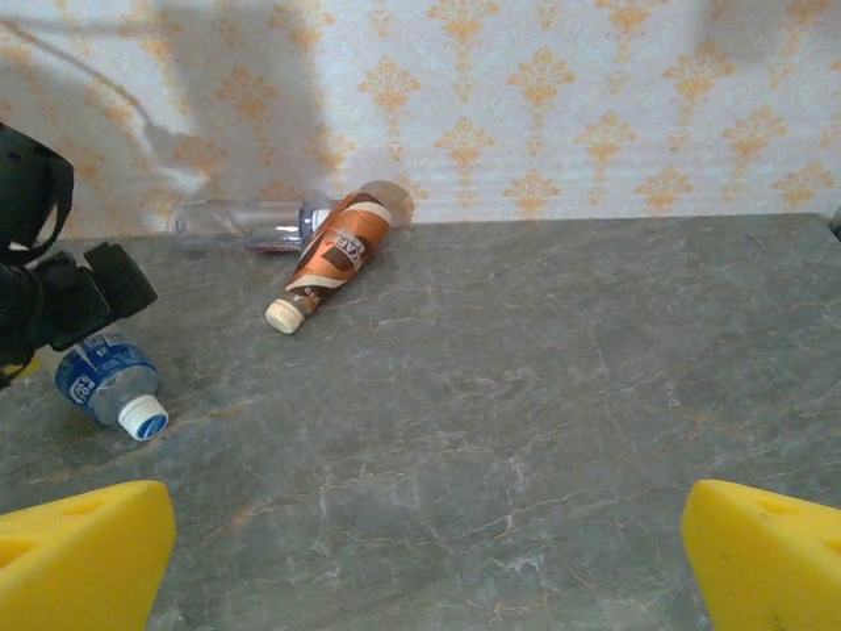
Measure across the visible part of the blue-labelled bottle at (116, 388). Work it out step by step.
Physical size ≈ 6.2 cm
Edge pixels: (95, 418), (142, 353)
Size in the image = √((142 − 95)² + (418 − 353)²) = 80 px
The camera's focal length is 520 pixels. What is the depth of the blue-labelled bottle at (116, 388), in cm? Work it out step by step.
Depth = focal length × physical size / size in the image = 520 × 6.2 / 80 = 40.3 cm
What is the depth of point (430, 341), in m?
0.48
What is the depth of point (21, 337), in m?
0.34
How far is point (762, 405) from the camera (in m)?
0.41
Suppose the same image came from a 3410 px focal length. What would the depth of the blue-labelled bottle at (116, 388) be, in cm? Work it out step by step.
Depth = focal length × physical size / size in the image = 3410 × 6.2 / 80 = 264.3 cm
